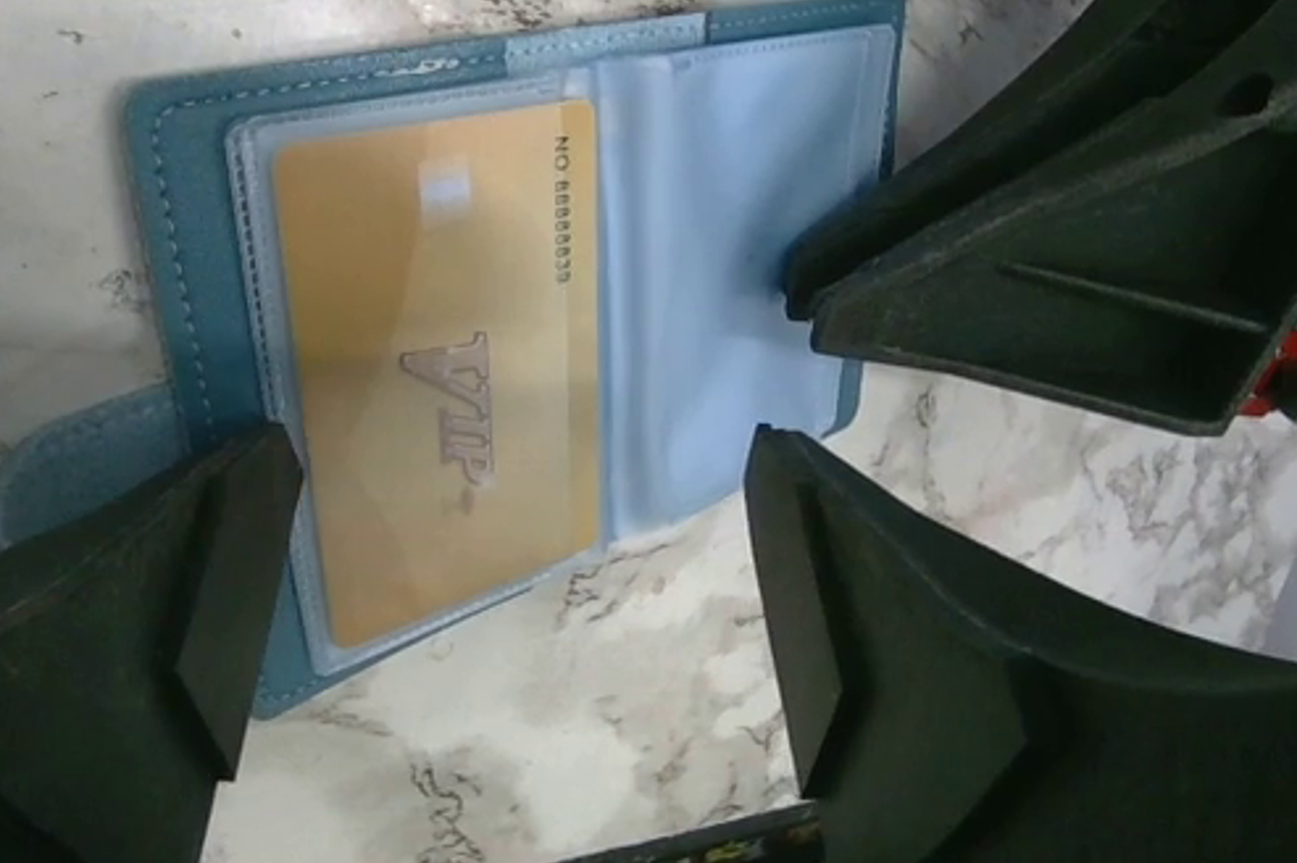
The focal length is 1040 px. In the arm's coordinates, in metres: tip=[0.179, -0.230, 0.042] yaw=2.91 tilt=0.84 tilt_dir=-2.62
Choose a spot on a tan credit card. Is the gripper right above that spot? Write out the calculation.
Tan credit card: at (435, 238)
Where the gripper would land: (428, 401)
Gap right in the image ~ 0.003 m
Gap up in the image ~ 0.026 m
Image right, in the arm's axes = (cos(yaw), sin(yaw)) = (cos(2.91), sin(2.91)) = (-0.973, 0.230)
Image up, in the arm's axes = (-sin(yaw), cos(yaw)) = (-0.230, -0.973)
Move = gap right * image right + gap up * image up = 0.003 * (-0.973, 0.230) + 0.026 * (-0.230, -0.973) = (-0.009, -0.025) m
New position = tip + move = (0.179, -0.230) + (-0.009, -0.025) = (0.170, -0.255) m
Distance to move = sqrt((-0.009)**2 + (-0.025)**2) = 0.027 m
Lined up (within 0.02 m)? 0.027 >= 0.02, so no
